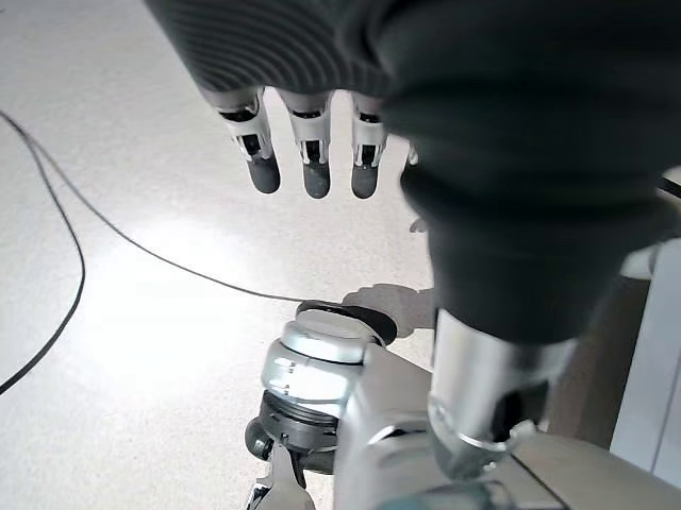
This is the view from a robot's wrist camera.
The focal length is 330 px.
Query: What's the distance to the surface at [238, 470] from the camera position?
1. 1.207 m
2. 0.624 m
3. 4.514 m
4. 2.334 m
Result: 2
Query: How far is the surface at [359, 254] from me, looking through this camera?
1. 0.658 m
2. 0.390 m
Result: 1
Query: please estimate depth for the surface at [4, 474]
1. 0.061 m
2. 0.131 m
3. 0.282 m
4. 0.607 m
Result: 4
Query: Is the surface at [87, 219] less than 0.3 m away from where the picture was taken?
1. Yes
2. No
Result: 2
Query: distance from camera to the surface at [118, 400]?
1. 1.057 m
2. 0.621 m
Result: 2
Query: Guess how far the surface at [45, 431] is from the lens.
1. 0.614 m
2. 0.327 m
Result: 1
